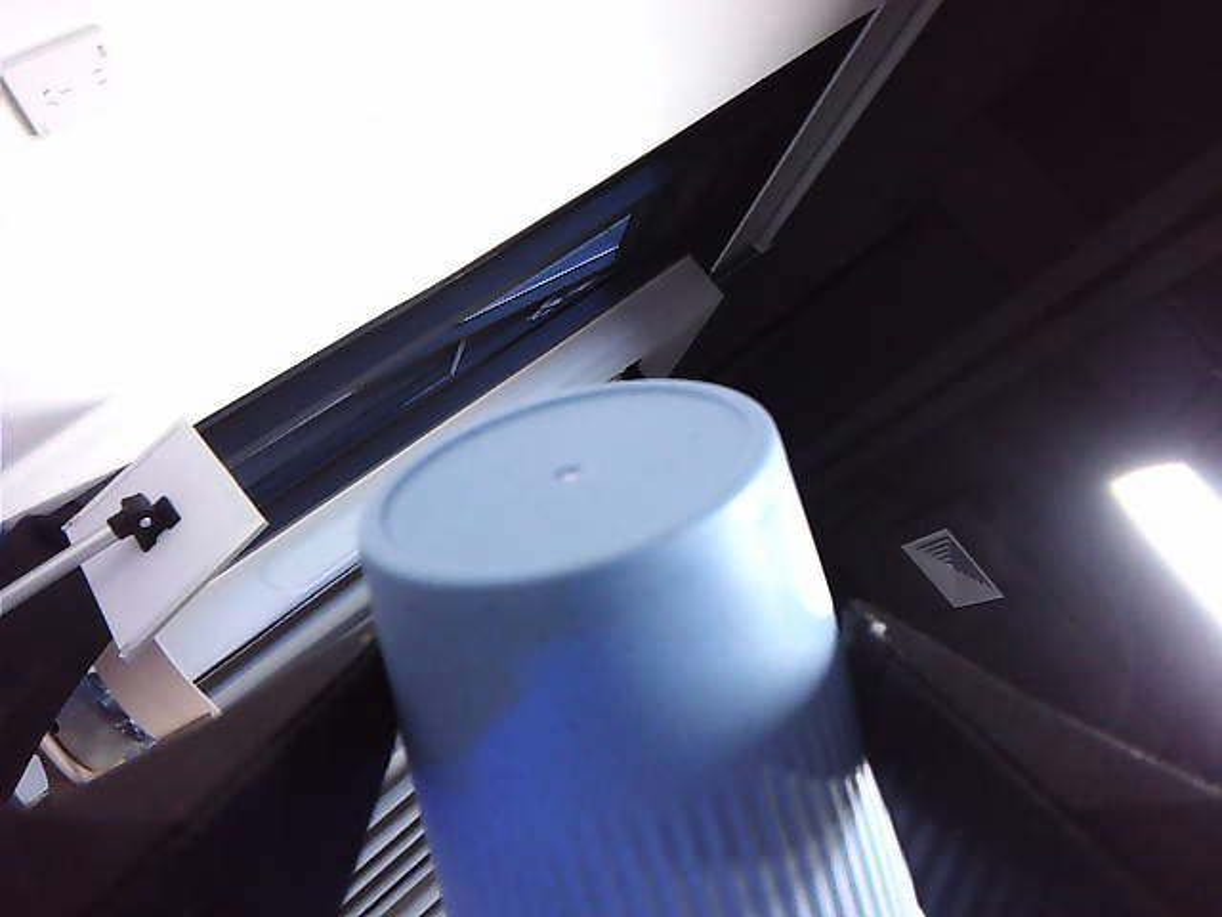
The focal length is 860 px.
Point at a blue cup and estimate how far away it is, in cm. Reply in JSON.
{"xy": [594, 572], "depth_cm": 9.1}
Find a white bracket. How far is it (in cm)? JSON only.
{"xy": [170, 532], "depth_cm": 104.6}
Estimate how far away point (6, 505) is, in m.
1.346
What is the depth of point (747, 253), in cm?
362.7
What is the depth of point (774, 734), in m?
0.099
